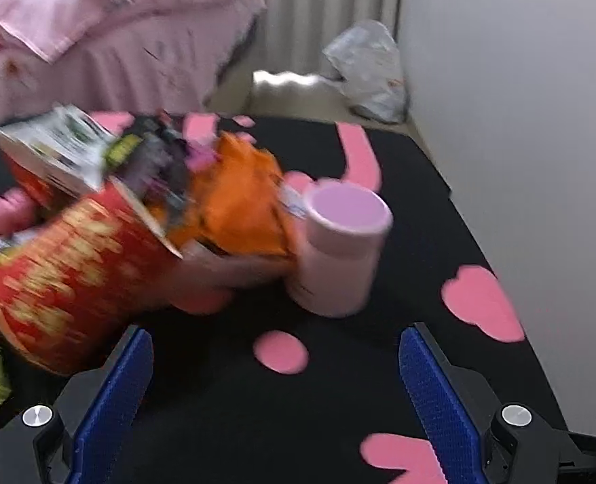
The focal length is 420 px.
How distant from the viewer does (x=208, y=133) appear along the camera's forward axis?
428 mm

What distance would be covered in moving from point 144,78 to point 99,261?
1.673 ft

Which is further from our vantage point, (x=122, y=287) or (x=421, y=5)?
(x=421, y=5)

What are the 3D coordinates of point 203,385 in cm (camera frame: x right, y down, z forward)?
(-4.8, 7.4, 20.3)

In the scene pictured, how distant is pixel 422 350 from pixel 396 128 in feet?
5.63

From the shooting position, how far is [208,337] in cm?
22.8

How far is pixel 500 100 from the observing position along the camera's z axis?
2.940 feet

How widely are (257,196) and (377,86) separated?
5.376ft

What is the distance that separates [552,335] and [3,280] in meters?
0.80

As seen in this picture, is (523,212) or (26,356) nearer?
(26,356)

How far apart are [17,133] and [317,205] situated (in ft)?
0.63

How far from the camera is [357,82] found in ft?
5.65

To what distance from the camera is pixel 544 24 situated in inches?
25.45

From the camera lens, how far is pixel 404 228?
13.16 inches

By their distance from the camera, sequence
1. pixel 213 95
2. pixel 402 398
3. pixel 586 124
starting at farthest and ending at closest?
pixel 213 95 > pixel 586 124 > pixel 402 398

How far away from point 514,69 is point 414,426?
890 mm

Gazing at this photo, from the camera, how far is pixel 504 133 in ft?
2.90

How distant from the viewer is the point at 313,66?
7.102 ft

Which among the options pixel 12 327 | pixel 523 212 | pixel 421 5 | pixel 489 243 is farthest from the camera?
pixel 421 5

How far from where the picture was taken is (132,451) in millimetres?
168

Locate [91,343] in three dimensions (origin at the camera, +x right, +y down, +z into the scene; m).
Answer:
(-0.095, 0.048, 0.175)

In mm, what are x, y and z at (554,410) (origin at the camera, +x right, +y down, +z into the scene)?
(155, 102, 204)
